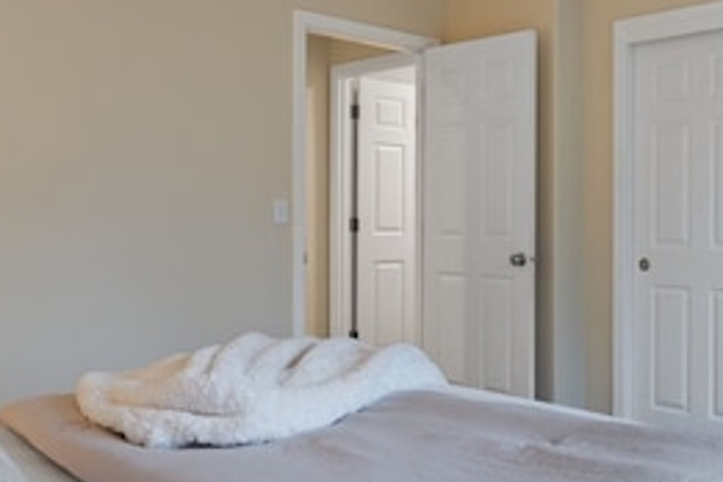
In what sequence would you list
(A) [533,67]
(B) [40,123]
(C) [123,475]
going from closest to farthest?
1. (C) [123,475]
2. (B) [40,123]
3. (A) [533,67]

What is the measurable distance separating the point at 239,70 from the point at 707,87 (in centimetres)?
214

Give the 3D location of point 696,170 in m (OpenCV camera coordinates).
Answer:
(1.58, -0.33, 3.62)

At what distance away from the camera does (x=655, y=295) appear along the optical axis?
3836 mm

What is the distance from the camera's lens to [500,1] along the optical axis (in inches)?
169

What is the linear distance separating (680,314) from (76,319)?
257cm

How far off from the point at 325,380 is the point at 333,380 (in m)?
0.02

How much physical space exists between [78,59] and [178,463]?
2.33 m

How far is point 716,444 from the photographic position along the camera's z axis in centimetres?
142

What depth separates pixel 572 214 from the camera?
407cm

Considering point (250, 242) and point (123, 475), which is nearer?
point (123, 475)

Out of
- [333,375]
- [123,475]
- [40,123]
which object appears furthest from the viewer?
[40,123]

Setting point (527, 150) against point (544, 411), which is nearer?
point (544, 411)

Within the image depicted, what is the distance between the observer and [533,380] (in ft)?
13.1

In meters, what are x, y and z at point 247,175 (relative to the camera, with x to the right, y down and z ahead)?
(-0.47, -0.30, 3.88)

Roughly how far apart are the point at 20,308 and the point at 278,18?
1.63 meters

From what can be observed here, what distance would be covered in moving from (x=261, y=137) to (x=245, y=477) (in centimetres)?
264

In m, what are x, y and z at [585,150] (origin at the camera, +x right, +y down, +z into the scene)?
(1.17, -0.47, 4.09)

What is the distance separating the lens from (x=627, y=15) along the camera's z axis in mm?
3865

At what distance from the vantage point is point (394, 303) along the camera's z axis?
559 cm

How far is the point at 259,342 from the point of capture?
83.7 inches

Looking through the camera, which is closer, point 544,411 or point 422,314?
point 544,411

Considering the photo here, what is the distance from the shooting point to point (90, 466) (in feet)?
5.46
